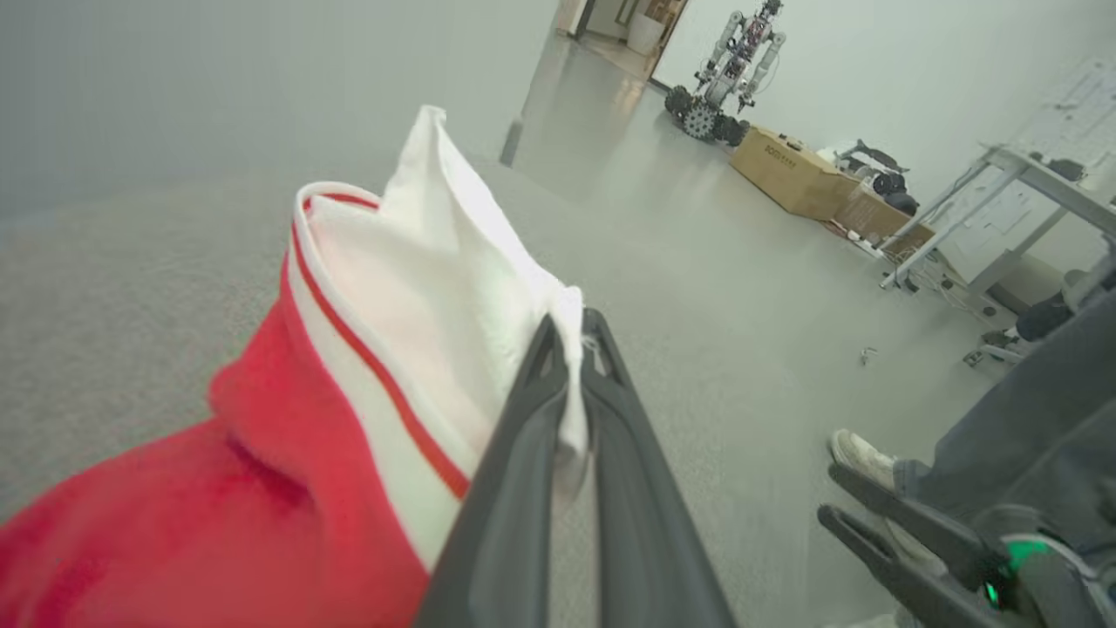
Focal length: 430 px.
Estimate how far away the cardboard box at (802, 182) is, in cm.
232.1
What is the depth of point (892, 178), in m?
2.41
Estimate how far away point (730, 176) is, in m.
2.32
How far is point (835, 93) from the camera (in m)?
2.69
